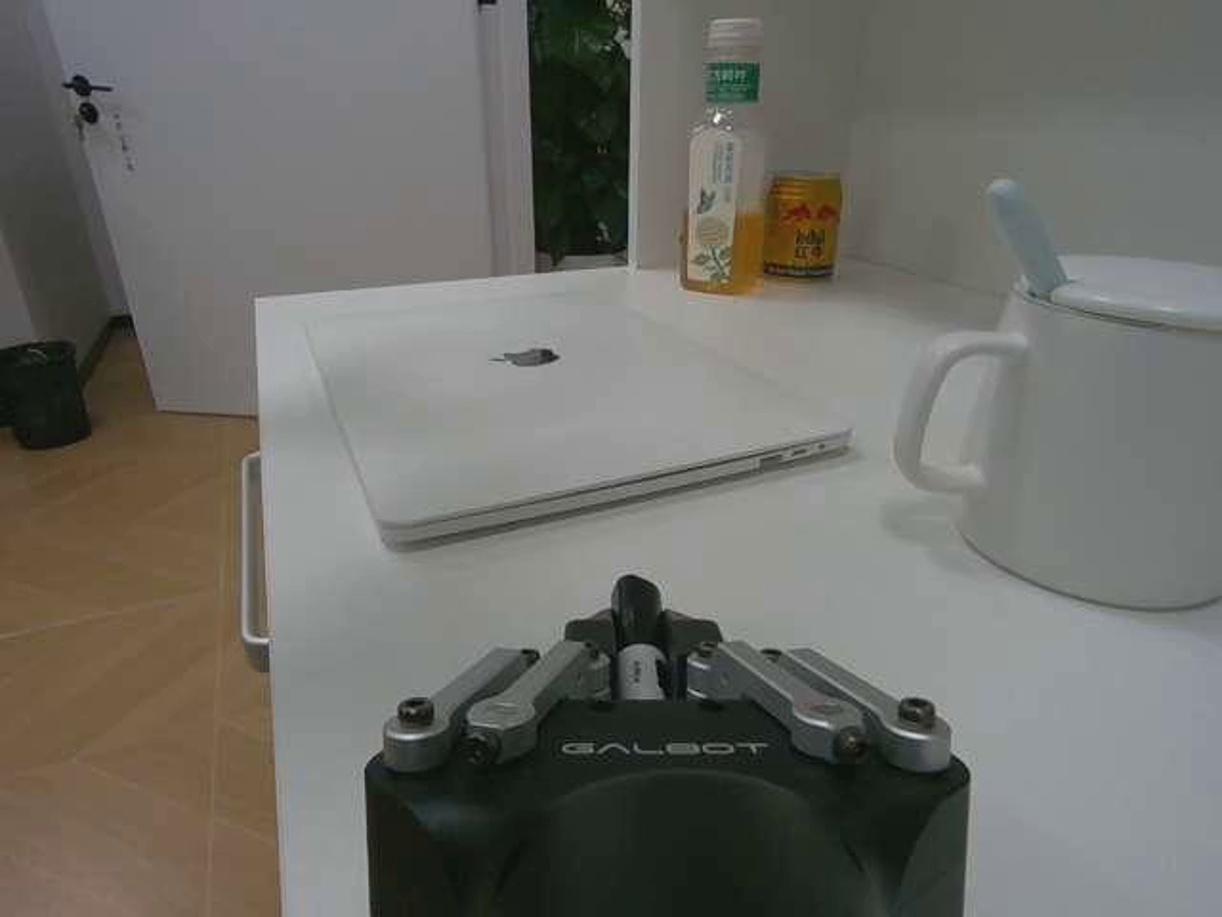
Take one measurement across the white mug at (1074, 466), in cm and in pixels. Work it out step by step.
Physical size ≈ 11.6 cm
Endpoints: (1029, 580), (1157, 261)
Size in the image = √((1157 − 1029)² + (580 − 261)²) = 344 px
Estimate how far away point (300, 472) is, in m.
0.326
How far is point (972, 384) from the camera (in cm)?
43.4
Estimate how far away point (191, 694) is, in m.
1.156
